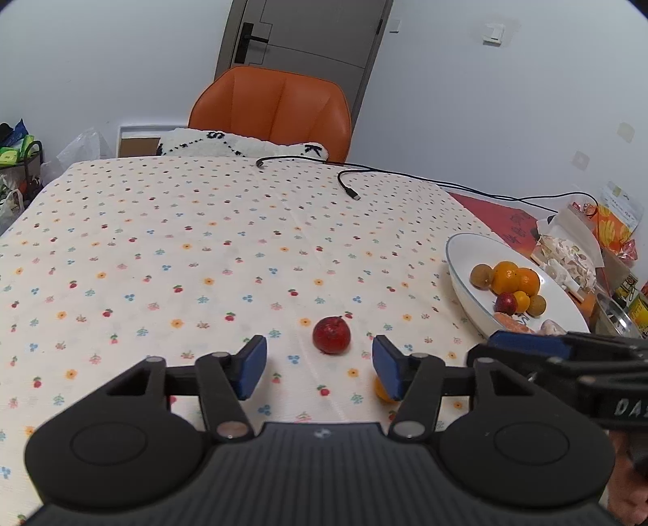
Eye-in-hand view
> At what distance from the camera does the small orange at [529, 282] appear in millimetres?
294 mm.
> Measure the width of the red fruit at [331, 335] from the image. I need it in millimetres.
24 mm.
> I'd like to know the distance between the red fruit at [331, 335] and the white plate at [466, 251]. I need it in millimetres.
217 mm.
